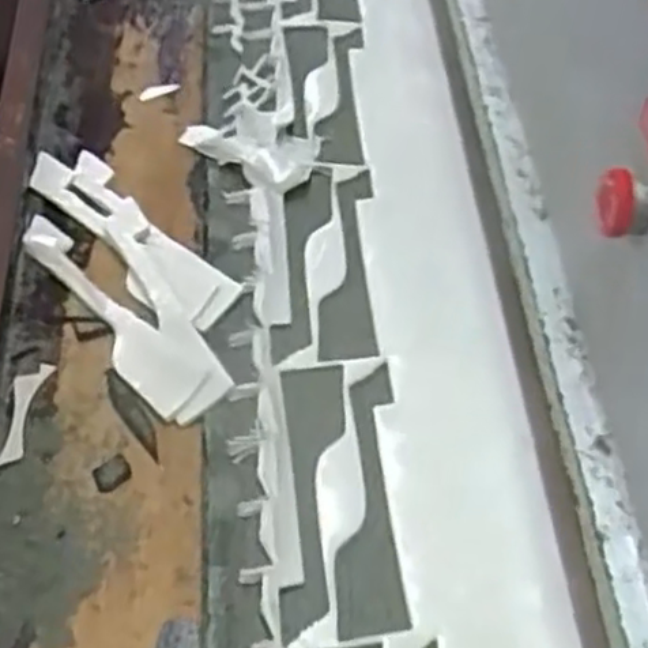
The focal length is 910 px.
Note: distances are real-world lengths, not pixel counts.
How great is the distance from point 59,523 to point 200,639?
0.418 feet

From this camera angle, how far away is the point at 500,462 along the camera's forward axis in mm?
607

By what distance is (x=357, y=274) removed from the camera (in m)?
0.745

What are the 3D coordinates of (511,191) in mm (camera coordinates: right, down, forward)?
(144, -100, 703)

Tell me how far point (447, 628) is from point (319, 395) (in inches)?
7.97

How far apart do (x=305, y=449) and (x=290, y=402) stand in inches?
1.81

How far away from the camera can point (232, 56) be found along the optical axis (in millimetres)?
942

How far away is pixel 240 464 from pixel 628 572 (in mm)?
268

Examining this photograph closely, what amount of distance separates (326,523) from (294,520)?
1.10 inches

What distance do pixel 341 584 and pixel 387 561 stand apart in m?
0.037

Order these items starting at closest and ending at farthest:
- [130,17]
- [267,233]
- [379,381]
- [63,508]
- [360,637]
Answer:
1. [360,637]
2. [63,508]
3. [379,381]
4. [267,233]
5. [130,17]

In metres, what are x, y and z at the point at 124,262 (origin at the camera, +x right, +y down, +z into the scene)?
(-0.160, -0.048, 0.753)

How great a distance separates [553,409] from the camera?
23.17 inches

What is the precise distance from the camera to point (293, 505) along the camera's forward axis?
2.001ft

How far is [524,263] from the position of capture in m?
0.657

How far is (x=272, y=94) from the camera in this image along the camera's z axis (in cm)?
90.0

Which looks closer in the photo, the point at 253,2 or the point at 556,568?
the point at 556,568

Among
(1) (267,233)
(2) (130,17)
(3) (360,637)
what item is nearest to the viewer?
(3) (360,637)

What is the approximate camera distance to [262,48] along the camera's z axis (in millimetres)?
951

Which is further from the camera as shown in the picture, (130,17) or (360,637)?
(130,17)

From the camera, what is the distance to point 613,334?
23.26 inches

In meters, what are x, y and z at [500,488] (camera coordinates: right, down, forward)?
(0.120, 0.112, 0.602)

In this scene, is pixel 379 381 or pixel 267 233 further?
pixel 267 233
